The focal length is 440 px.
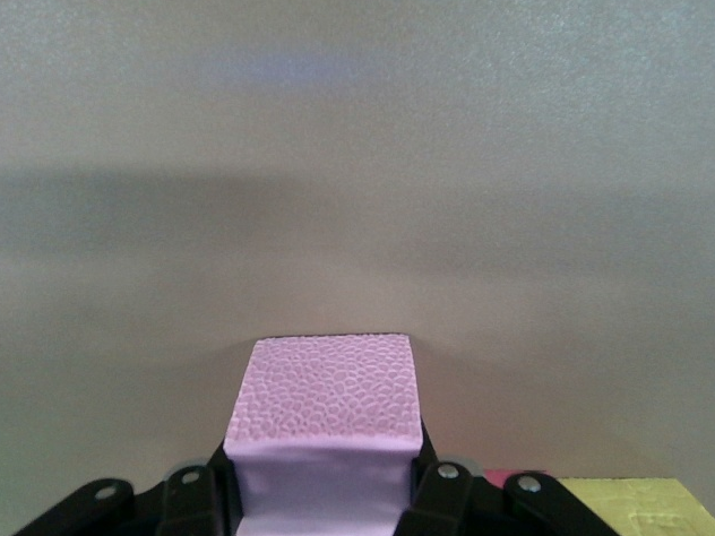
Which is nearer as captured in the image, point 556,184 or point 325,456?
point 325,456

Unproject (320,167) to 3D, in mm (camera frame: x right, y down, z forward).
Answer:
(-13, -36, 156)

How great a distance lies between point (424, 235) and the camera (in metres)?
0.16

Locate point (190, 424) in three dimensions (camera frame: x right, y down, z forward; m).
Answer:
(-0.074, 0.069, 0.192)

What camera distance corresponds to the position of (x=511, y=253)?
0.17 metres

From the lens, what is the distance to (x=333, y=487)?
118mm

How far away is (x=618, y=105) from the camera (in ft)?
0.49

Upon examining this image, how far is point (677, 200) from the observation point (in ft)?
0.52

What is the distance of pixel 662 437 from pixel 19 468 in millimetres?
293

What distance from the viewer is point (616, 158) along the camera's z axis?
0.15 meters

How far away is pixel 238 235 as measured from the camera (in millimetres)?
164

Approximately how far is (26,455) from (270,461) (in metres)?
0.16

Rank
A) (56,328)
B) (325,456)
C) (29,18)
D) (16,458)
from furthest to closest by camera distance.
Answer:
(16,458)
(56,328)
(29,18)
(325,456)

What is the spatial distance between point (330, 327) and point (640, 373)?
132mm

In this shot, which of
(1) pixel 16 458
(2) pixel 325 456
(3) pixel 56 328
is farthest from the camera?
(1) pixel 16 458

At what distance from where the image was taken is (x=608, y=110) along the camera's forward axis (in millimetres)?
149

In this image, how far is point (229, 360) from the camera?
0.595 feet

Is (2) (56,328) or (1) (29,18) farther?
(2) (56,328)

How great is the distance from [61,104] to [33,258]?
0.06 metres

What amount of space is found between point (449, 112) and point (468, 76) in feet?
0.04

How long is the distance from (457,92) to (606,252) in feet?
0.27

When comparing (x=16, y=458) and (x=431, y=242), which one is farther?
(x=16, y=458)

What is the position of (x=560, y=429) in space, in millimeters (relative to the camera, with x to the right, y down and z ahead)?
(90, 71, 192)
